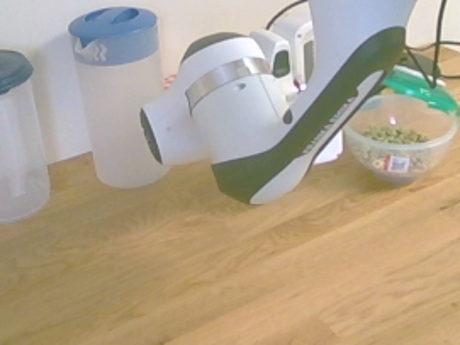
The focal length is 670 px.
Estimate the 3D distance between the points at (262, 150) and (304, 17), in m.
0.236
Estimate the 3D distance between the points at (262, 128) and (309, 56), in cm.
19.2
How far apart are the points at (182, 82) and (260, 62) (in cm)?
8.5
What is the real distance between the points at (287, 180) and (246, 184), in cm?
4.0
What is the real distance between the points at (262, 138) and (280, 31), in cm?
20.5
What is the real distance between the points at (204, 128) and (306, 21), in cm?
20.6
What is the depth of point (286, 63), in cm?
77.5
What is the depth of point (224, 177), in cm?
65.8
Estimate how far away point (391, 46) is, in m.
0.535
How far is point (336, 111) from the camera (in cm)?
57.3
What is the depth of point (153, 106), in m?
0.734
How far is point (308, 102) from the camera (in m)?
0.580
